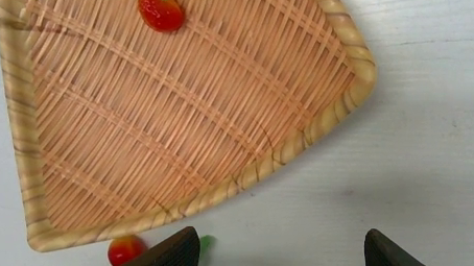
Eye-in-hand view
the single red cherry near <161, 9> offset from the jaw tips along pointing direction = 136 mm
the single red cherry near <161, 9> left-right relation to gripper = left
